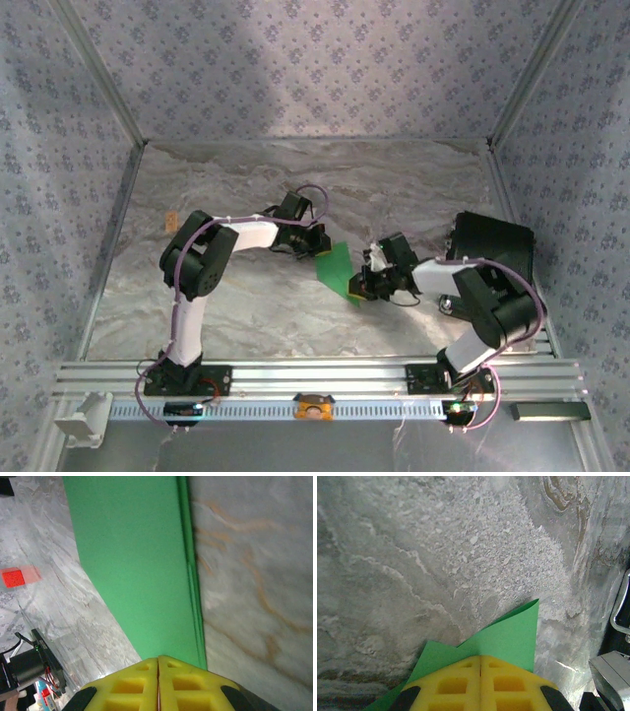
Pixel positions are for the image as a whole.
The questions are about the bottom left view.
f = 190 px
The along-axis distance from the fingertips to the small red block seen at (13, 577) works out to 27 centimetres.
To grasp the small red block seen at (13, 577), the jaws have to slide left.
